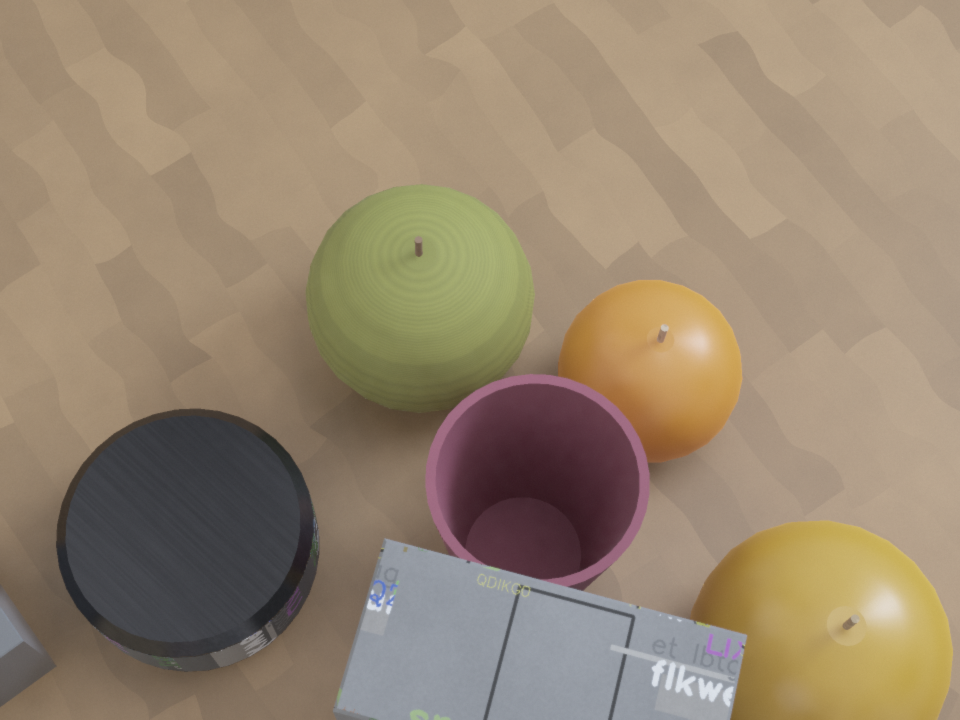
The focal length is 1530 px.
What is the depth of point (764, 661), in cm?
45.6
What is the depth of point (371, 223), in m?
0.507
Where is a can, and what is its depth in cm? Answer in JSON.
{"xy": [189, 539], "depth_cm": 50.1}
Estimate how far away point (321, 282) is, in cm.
51.1
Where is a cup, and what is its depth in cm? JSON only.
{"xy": [538, 480], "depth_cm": 52.7}
